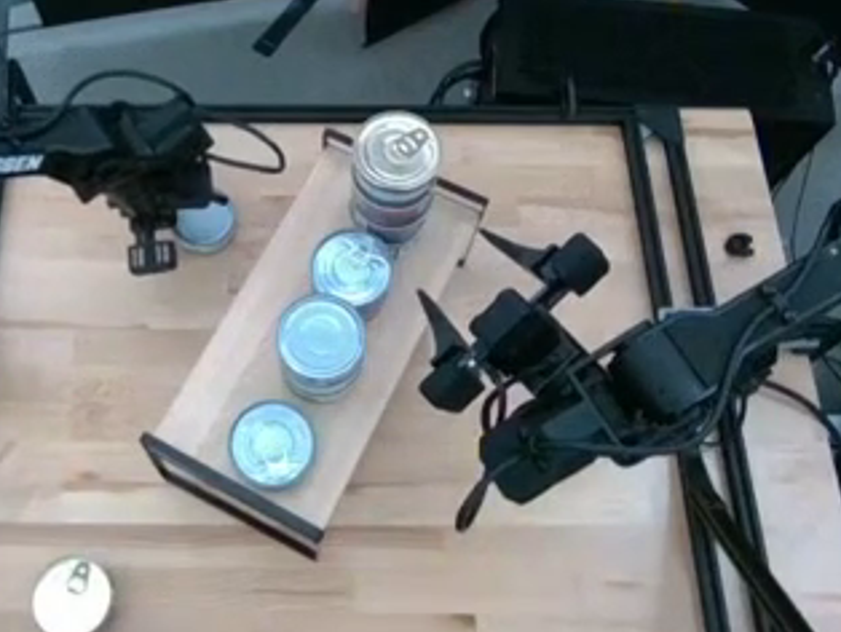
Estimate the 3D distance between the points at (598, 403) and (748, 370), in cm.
35.4
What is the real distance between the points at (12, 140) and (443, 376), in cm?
43.9
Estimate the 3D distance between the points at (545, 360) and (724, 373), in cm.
13.0
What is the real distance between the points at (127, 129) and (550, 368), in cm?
48.3
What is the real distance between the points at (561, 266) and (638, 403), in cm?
12.7
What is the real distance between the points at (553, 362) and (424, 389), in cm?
10.7
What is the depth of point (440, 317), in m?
0.742
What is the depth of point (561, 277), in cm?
68.5
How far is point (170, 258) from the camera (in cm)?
98.5
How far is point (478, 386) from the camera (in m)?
0.728
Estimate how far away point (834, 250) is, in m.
0.621
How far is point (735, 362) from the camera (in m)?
0.597
